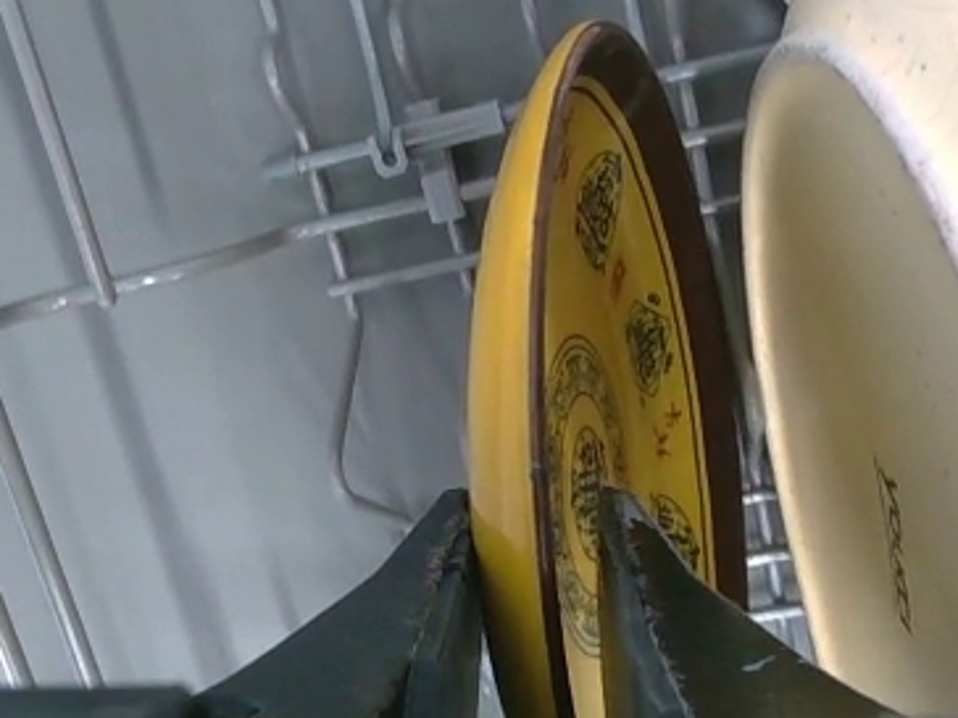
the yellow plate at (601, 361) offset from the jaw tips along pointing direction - 4.6 centimeters
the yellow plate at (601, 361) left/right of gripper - Right
